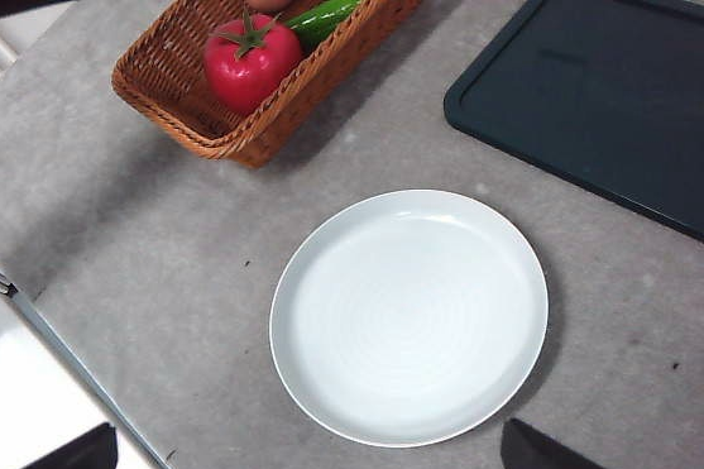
Question: How far does the camera sit from the dark flat tray (cm)?
Answer: 41.0 cm.

Question: Find the real distance, not the image one, between the white plate at (407, 317) and the dark flat tray at (584, 103). In cm, please.
Answer: 20.1 cm.

Question: Not the length, the width: how wide is the white plate (cm)?
Answer: 18.5 cm.

Question: which one is more distant the brown wicker basket or the glossy red tomato
Answer: The brown wicker basket.

